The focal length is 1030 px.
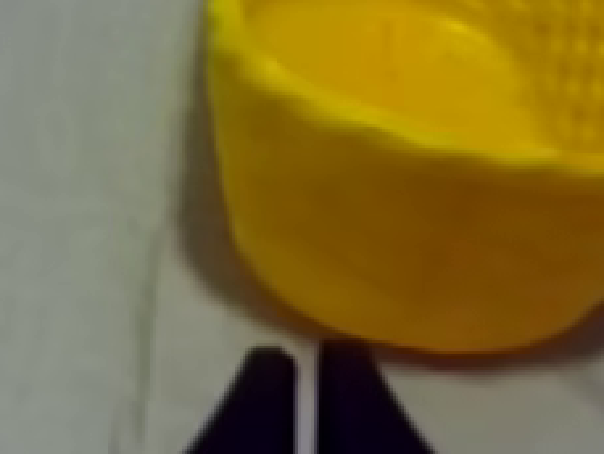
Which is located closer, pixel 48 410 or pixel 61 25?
pixel 48 410

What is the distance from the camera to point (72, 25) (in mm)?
415

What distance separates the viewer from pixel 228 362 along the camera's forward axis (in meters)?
0.323

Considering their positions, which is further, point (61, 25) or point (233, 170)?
point (61, 25)

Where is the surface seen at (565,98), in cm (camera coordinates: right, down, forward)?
(11.1, -5.3, 42.1)

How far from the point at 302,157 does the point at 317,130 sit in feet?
0.043

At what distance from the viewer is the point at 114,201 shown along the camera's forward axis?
14.04 inches

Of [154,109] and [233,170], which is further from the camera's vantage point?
[154,109]

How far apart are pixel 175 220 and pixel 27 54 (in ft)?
0.335

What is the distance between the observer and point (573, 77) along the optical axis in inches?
16.55

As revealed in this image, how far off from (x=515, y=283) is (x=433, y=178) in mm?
58

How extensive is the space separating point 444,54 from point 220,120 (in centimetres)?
18.3

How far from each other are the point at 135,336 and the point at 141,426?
33 mm

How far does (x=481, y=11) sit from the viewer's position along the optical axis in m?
0.460

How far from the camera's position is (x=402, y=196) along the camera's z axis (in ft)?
0.886

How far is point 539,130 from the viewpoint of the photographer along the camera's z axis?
42.8 centimetres

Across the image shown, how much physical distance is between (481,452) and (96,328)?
12.8 centimetres

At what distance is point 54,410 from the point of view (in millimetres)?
299

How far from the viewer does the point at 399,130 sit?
0.255 m

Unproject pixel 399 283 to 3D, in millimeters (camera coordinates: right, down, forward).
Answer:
(29, 17, 302)

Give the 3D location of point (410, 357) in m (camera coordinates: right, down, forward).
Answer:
(0.036, 0.044, 0.339)
